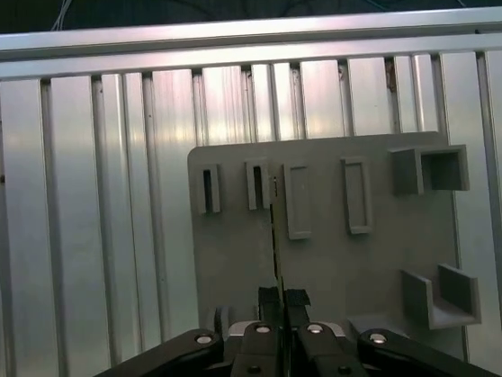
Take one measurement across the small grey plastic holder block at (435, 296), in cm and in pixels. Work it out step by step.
Physical size ≈ 5.2 cm
Opposite edges: (403, 300), (478, 293)
Apparent size = sqrt((478 - 403)^2 + (300 - 293)^2) = 75 px
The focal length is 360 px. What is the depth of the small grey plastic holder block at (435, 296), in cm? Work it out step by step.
Depth = focal length * physical size / apparent size = 360 * 5.2 / 75 = 25.0 cm
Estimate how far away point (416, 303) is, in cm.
26.1
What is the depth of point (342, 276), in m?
0.279
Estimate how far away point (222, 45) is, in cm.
29.8
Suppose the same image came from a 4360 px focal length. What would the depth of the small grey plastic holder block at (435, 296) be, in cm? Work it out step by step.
Depth = focal length * physical size / apparent size = 4360 * 5.2 / 75 = 302.3 cm
